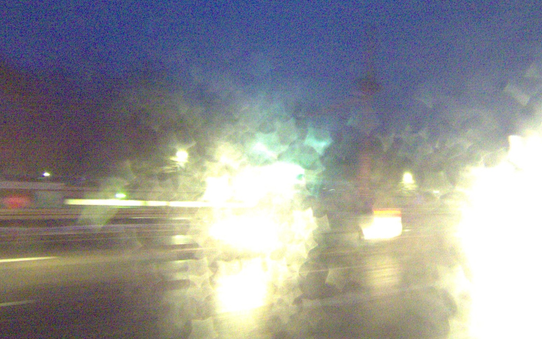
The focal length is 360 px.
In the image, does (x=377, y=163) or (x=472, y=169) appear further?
(x=472, y=169)

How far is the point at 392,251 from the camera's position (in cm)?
900

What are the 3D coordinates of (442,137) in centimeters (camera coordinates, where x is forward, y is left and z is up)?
(4303, -2001, 353)

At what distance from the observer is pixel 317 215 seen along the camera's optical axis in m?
8.05

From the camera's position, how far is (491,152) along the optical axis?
4588 centimetres

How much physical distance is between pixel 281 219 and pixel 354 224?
2.03 m

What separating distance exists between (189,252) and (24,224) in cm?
671

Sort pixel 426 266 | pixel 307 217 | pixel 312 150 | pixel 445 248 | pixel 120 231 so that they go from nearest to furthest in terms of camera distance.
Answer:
pixel 426 266 → pixel 307 217 → pixel 445 248 → pixel 120 231 → pixel 312 150

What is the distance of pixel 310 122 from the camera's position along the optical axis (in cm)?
3171

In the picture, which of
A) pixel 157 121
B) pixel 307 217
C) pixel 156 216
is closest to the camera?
pixel 307 217

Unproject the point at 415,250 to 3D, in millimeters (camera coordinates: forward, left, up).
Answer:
(9072, -3611, -1955)

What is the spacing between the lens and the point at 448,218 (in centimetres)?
1939

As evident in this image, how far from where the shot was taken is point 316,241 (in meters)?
8.02

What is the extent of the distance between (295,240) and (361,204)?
2.10m

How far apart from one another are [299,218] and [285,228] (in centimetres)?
41

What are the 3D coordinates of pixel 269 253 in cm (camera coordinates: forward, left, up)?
(741, 3, -167)

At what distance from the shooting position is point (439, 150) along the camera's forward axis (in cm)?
4154

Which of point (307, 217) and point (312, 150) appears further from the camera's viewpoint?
point (312, 150)

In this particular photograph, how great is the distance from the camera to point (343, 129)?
68.0 ft

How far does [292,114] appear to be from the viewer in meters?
31.7

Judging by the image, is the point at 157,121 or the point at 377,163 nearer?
the point at 157,121

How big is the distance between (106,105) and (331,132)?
2483 centimetres

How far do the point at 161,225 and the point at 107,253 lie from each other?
463cm
